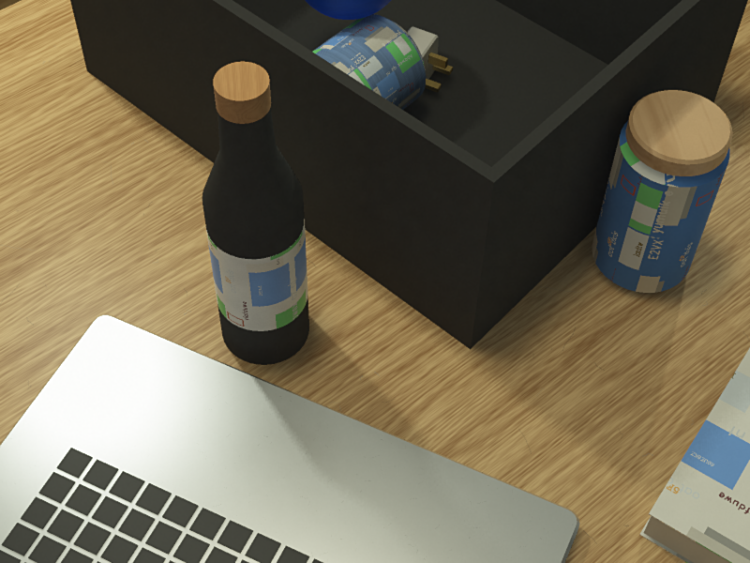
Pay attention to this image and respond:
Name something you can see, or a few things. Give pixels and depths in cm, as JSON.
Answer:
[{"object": "bottle", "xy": [255, 225], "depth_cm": 69.8}]

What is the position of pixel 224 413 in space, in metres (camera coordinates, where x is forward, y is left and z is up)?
(0.774, 0.096, -0.084)

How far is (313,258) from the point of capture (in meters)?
0.866

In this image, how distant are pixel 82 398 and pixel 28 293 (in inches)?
4.22

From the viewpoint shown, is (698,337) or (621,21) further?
(621,21)

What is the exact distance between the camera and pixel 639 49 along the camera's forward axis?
75.4 cm

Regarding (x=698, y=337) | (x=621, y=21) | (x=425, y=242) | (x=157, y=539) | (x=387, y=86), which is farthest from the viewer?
(x=621, y=21)

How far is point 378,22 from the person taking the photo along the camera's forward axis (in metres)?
0.902

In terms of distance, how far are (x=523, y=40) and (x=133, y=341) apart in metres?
0.421

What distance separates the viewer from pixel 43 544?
71.7 centimetres

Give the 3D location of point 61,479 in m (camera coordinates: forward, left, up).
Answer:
(0.743, 0.193, -0.121)

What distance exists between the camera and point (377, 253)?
830mm

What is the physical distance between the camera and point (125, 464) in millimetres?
751

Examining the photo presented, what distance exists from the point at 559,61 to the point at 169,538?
508mm

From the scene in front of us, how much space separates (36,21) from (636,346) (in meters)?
0.564

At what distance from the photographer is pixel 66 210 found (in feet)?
2.919

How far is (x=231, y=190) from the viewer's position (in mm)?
687

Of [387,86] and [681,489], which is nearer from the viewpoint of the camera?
[681,489]
